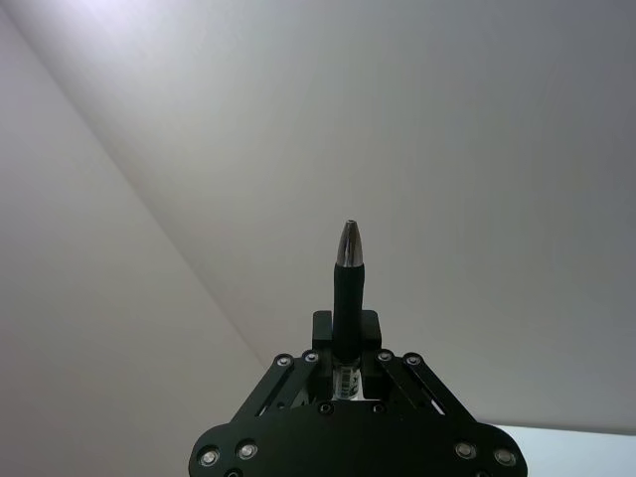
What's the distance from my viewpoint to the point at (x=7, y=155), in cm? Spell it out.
Sixty-seven centimetres.
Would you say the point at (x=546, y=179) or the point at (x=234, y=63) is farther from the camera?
The point at (x=234, y=63).
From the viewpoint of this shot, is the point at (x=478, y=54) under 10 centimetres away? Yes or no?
No.
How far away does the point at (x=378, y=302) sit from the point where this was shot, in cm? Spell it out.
Fifty-four centimetres.
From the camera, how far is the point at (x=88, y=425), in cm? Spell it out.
Sixty-four centimetres.
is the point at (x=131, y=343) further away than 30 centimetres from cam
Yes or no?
Yes.
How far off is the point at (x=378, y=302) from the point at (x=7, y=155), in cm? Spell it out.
Sixty-eight centimetres.
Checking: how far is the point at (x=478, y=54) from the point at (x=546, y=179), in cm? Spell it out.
Twelve centimetres.
